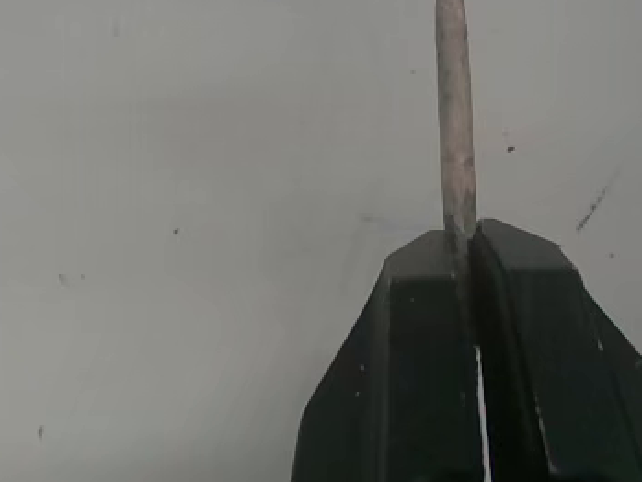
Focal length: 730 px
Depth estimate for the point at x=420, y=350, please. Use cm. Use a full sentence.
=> The depth at the point at x=420, y=350 is 6.7 cm.
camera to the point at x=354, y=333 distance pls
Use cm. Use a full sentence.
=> The point at x=354, y=333 has a depth from the camera of 7.7 cm.
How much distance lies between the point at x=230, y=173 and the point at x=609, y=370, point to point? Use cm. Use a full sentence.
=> The straight-line distance between the point at x=230, y=173 and the point at x=609, y=370 is 13.0 cm.
